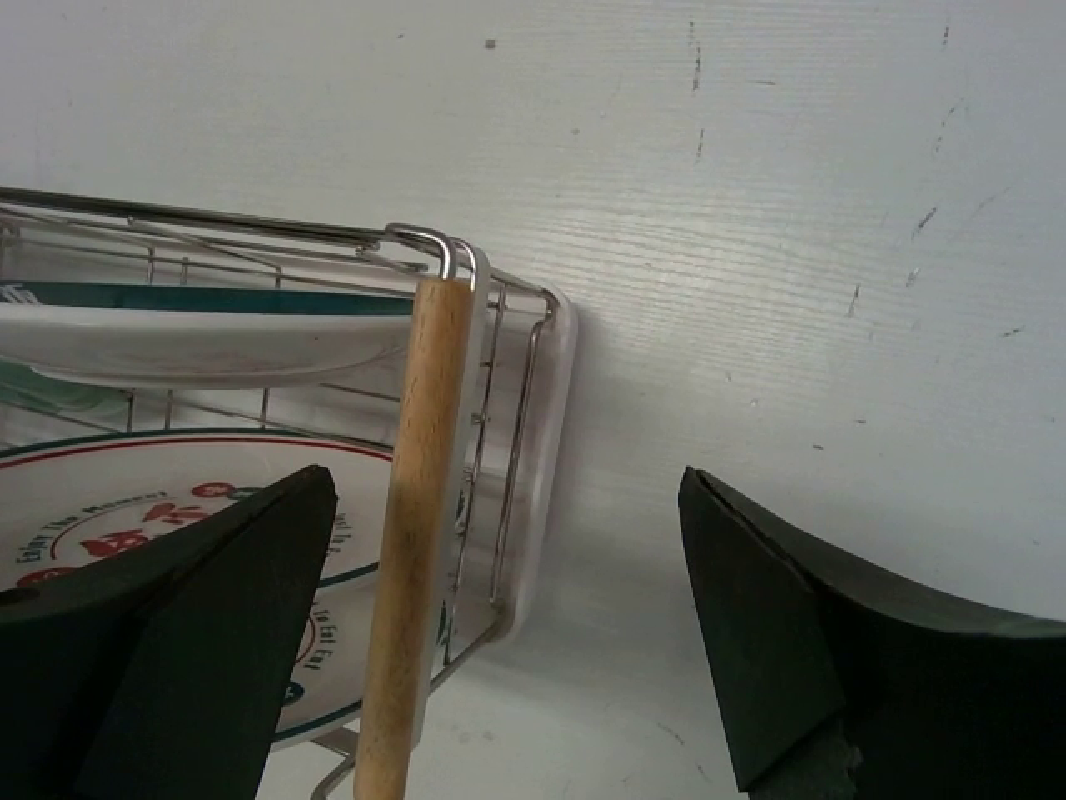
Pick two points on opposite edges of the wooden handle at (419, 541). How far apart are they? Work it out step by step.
Actual size: about 1.4 cm
Endpoints: (384, 537), (439, 544)
Size in pixels = sqrt((439 - 384)^2 + (544 - 537)^2) = 55 px
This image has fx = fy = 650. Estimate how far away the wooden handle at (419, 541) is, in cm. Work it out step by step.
Depth = focal length * actual size / size in pixels = 650 * 1.4 / 55 = 16.5 cm
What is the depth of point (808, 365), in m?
0.30
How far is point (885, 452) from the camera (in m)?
0.29
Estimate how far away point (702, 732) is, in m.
0.32
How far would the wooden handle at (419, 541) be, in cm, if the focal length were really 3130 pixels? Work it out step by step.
Depth = focal length * actual size / size in pixels = 3130 * 1.4 / 55 = 79.7 cm
